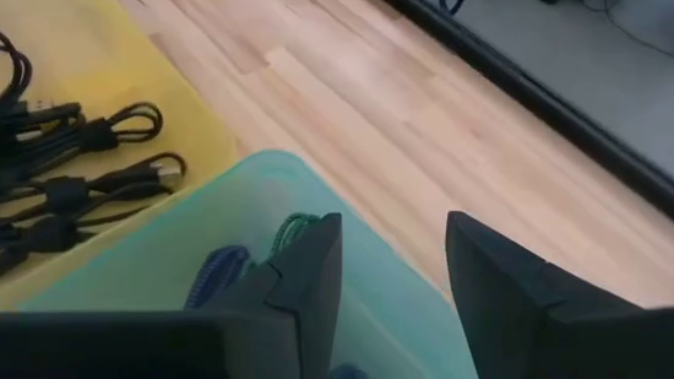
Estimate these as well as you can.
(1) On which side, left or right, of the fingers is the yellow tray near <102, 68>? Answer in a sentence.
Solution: I'd say left.
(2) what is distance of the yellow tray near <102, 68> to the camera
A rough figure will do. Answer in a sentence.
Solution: It's about 29 centimeters away.
